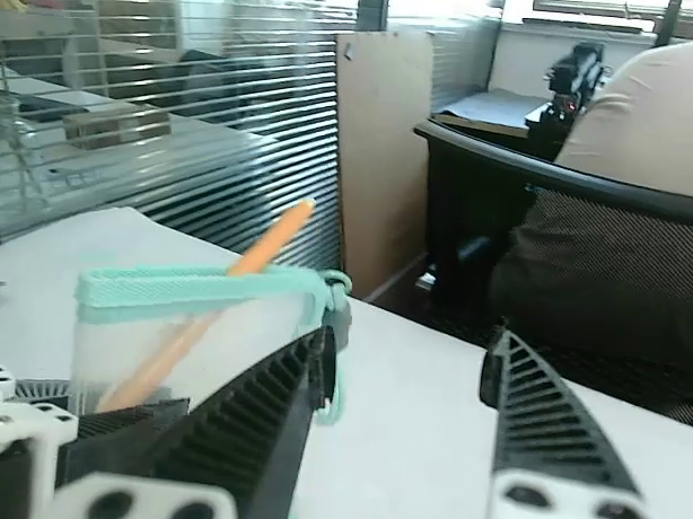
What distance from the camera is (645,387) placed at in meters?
0.61

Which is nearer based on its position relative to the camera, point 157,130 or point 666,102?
point 666,102

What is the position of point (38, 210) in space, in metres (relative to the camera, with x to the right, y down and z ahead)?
(-0.427, -0.068, 0.725)

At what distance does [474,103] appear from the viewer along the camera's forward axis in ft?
5.32

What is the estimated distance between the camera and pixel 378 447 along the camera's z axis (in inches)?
15.86

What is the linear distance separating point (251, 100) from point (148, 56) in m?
0.23

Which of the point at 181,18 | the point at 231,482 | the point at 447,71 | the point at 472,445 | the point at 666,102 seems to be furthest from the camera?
the point at 447,71

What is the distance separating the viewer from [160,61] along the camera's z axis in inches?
32.01

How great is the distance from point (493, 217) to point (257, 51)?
0.58 m

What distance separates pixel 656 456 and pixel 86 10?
83.5 centimetres

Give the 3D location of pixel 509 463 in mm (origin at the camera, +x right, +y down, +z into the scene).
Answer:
(28, 35, 86)

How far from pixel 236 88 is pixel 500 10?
1.22 metres

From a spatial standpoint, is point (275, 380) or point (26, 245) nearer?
point (275, 380)

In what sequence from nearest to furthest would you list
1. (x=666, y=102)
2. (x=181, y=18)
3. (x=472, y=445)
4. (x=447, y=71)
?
(x=472, y=445)
(x=666, y=102)
(x=181, y=18)
(x=447, y=71)

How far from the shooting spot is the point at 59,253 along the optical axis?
2.115 feet

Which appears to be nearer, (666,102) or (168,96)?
(666,102)

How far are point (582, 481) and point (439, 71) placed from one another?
1.59m

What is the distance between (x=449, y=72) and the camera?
5.200ft

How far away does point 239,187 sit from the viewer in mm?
1032

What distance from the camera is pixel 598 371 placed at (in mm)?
632

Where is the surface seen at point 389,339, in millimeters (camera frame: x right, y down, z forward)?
(45, 82, 523)

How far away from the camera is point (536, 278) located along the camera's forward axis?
0.64 meters

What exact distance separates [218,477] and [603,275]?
58.6 cm
